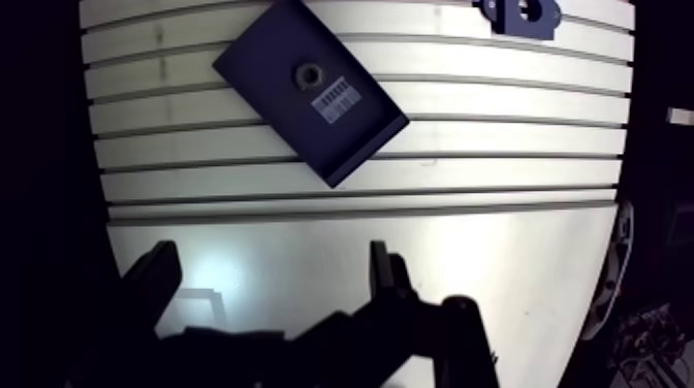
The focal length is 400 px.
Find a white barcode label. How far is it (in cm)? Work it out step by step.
Pixel: (338, 97)
Edges: (321, 114), (351, 87)
Apparent size = sqrt((351 - 321)^2 + (114 - 87)^2) = 40 px
Actual size: about 4.9 cm
Distance = focal length * actual size / apparent size = 400 * 4.9 / 40 = 49.0 cm
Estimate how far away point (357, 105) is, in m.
0.469
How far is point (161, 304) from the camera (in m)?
0.147
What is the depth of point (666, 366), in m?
1.621
